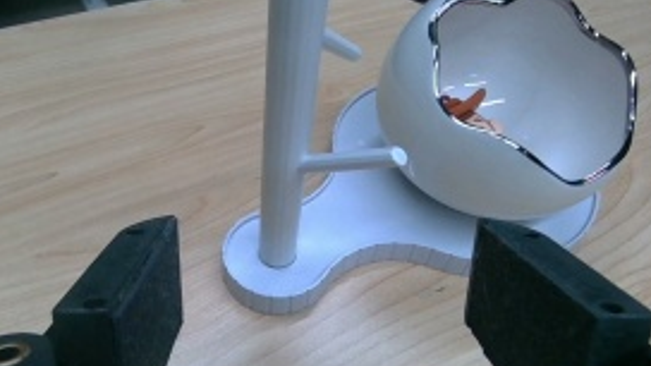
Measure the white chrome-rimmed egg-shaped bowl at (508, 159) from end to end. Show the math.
Physical size ≈ 12.2 cm
Edge pixels: (414, 17), (596, 190)
Size in the image = √((596 − 414)² + (190 − 17)²) = 251 px
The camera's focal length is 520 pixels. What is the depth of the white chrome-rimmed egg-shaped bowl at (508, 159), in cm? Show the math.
Distance = focal length × physical size / size in the image = 520 × 12.2 / 251 = 25.3 cm
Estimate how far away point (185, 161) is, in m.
0.33
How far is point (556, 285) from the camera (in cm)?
7.6
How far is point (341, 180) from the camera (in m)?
0.31
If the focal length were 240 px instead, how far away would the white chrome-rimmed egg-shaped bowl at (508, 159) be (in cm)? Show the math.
Distance = focal length × physical size / size in the image = 240 × 12.2 / 251 = 11.7 cm
